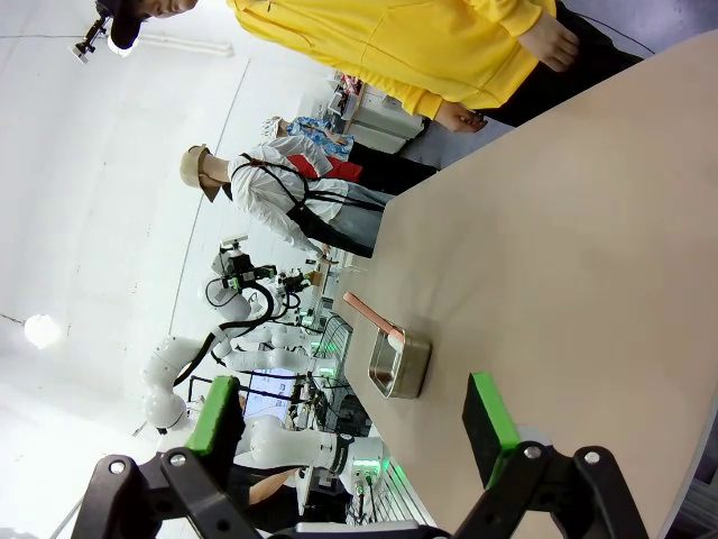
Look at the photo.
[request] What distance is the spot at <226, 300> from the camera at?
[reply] 1164 mm.
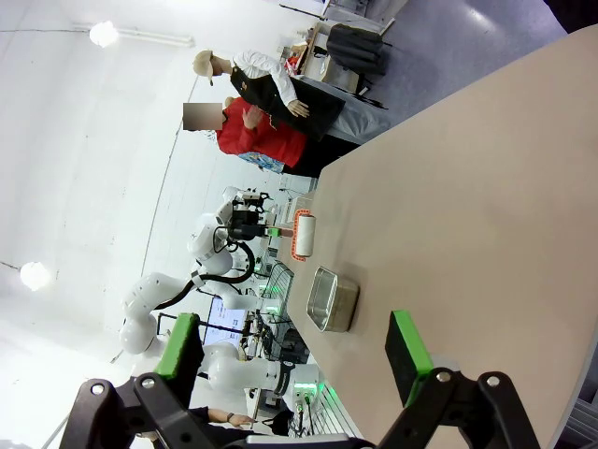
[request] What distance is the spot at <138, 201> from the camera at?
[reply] 4243 mm.
